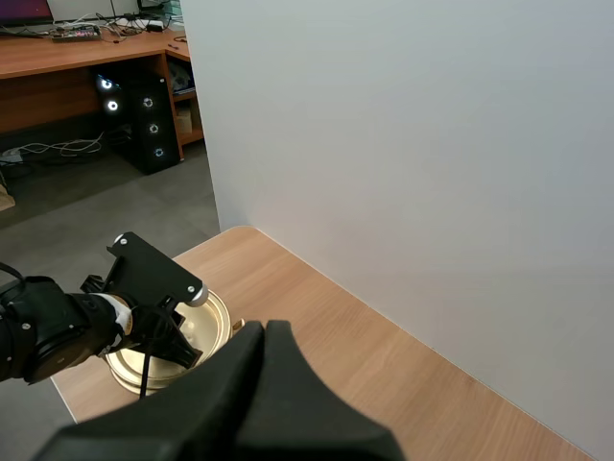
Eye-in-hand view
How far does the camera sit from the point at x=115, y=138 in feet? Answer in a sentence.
The camera sees the point at x=115, y=138 at a depth of 8.1 feet.
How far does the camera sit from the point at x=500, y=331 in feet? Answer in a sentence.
Seen from the camera, the point at x=500, y=331 lies at a depth of 1.6 feet.
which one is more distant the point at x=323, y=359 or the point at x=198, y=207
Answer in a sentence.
For the point at x=323, y=359 versus the point at x=198, y=207, the deeper object is the point at x=198, y=207.
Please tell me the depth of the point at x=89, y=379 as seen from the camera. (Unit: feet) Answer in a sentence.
The camera is separated from the point at x=89, y=379 by 1.8 feet.
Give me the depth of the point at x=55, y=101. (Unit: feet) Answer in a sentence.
Along the camera's viewing axis, the point at x=55, y=101 is 7.3 feet out.
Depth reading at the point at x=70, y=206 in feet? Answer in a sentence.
From where the picture was taken, the point at x=70, y=206 is about 6.6 feet away.
